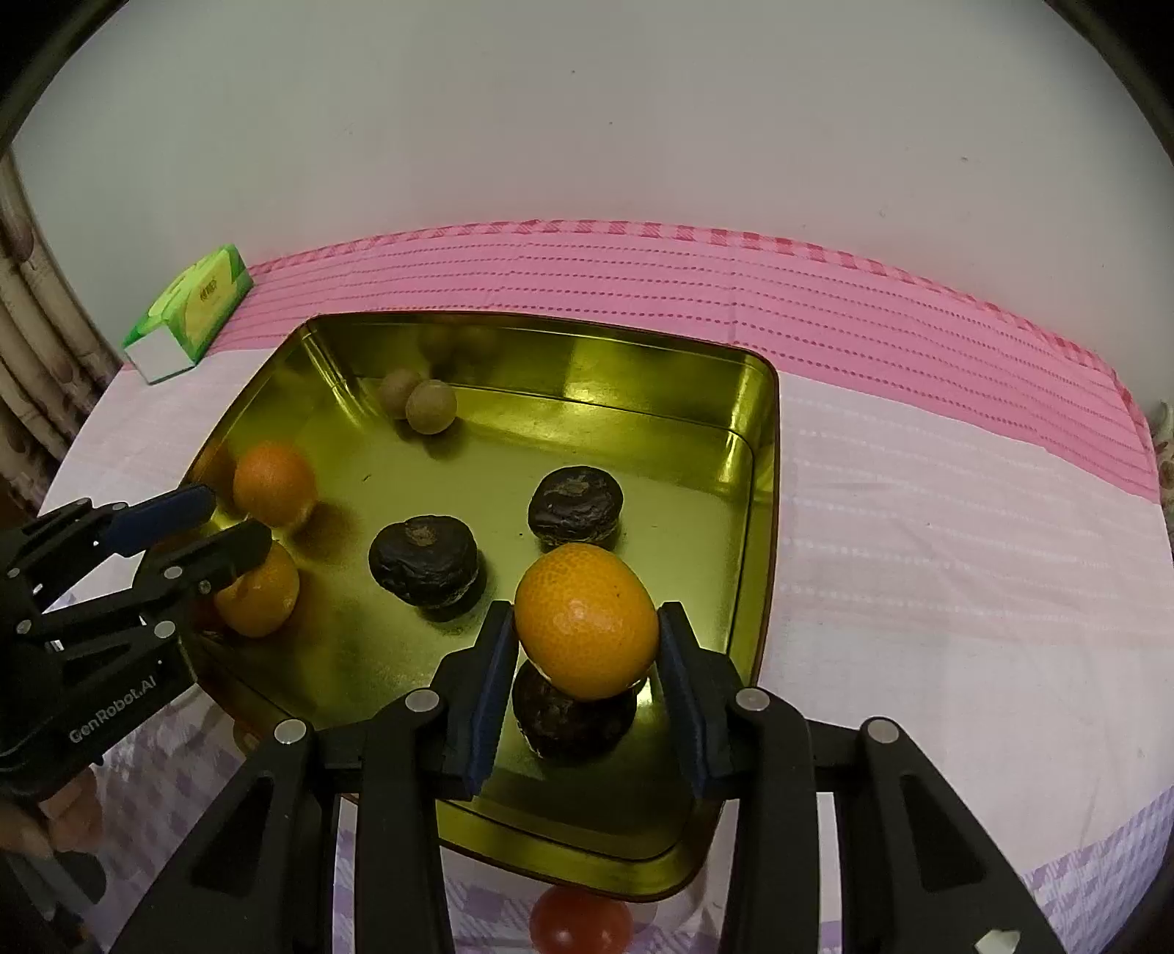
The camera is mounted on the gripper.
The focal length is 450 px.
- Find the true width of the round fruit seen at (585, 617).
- 1.6in
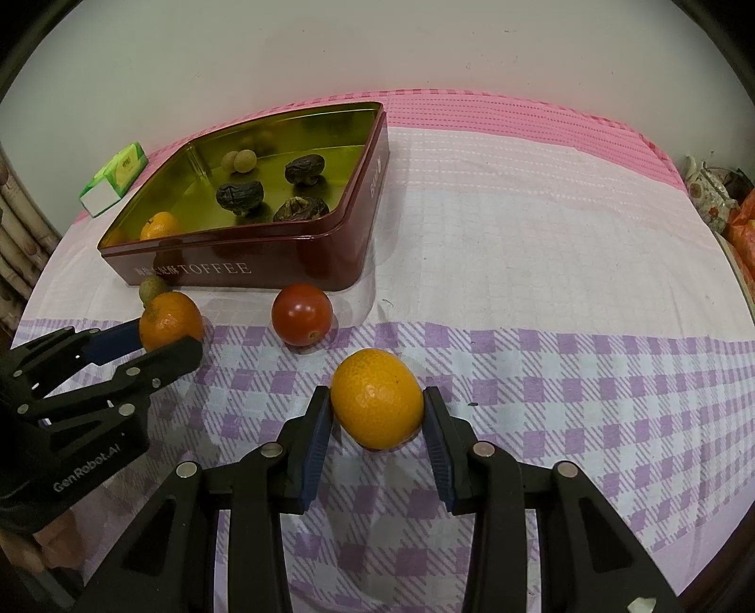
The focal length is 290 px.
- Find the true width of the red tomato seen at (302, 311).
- 1.2in
